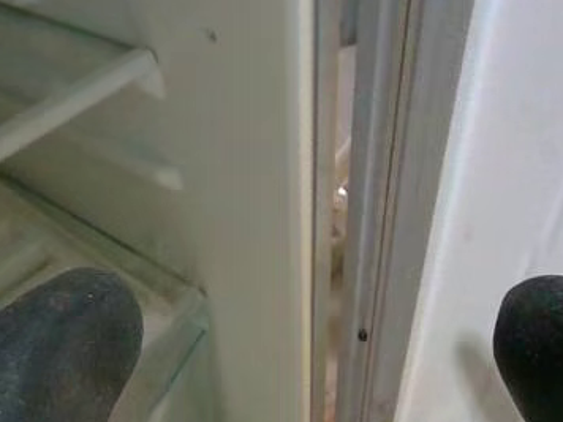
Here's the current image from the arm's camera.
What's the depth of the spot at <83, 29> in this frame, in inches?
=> 13.8
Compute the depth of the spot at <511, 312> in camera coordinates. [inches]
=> 3.8
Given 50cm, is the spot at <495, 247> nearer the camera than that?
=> yes
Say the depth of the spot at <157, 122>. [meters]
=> 0.365
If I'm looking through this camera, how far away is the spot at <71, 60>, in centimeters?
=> 36.1
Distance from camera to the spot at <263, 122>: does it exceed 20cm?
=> yes
